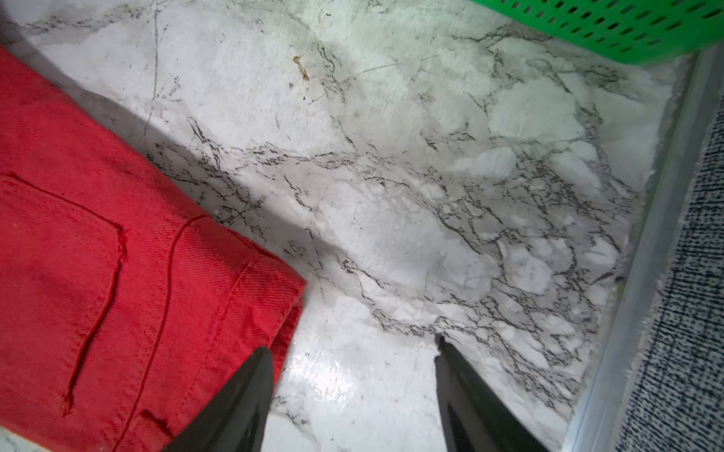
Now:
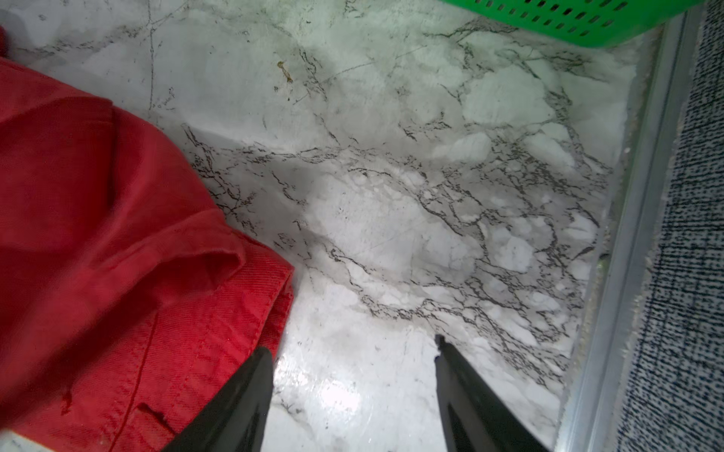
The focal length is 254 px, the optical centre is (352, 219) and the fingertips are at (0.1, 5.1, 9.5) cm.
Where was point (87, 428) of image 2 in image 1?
[87, 433]
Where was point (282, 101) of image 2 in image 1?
[297, 100]
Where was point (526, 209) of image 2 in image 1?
[548, 230]
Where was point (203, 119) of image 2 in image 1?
[211, 113]
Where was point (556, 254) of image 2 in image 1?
[575, 278]
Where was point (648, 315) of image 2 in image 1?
[654, 338]
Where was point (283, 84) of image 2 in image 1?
[298, 81]
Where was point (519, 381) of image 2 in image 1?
[528, 403]
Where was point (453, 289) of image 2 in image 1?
[467, 308]
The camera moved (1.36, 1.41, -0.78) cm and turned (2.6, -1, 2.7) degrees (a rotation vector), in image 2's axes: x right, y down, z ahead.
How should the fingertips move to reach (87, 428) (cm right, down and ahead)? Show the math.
In image 1: (87, 433)
Lens distortion: small
With the camera's turn undone = (87, 433) rotated by (-2.6, 1, -2.7) degrees = (96, 462)
Shift in y = 462 - 428 = 34 px
Pixels from centre = 462 - 219 = 243 px
Depth = (focal length · move down - pixels from centre · move ahead) / shift = (254 · 1.41 - 243 · (-0.78)) / 34 = (358.14 - (-189.54)) / 34 = 547.68 / 34 = 16.1 cm
Right of the camera ≈ -16.8 cm
Down from the camera ≈ 12.5 cm
From the fingertips = (right, down, depth) - fingertips = (-16.8, 12.5, 16.1) - (0.1, 5.1, 9.5) = (-16.9, 7.4, 6.6) cm
Between the fingers? no
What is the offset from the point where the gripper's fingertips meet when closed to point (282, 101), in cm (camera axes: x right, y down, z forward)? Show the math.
In image 1: (297, 100)
Lens distortion: small
With the camera's turn undone = (297, 100) rotated by (-2.6, 1, -2.7) degrees = (298, 117)
Shift in x = 298 - 282 = 16 px
Pixels from centre = 298 - 352 = -54 px
Depth = (focal length · move right - pixels from centre · move ahead) / shift = (254 · 1.36 - (-54) · (-0.78)) / 16 = (345.44 - 42.12) / 16 = 303.32 / 16 = 19.0 cm
Right of the camera ≈ -5.2 cm
Down from the camera ≈ -8.2 cm
From the fingertips = (right, down, depth) - fingertips = (-5.2, -8.2, 19.0) - (0.1, 5.1, 9.5) = (-5.3, -13.3, 9.5) cm
Between the fingers? no
